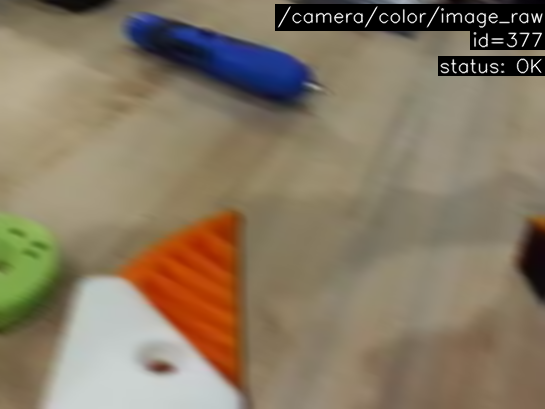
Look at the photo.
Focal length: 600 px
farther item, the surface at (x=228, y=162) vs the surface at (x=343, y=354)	the surface at (x=228, y=162)
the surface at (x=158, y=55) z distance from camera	65.0 centimetres
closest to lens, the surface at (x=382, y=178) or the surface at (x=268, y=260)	the surface at (x=268, y=260)
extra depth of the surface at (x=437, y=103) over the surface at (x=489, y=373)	29.9 centimetres
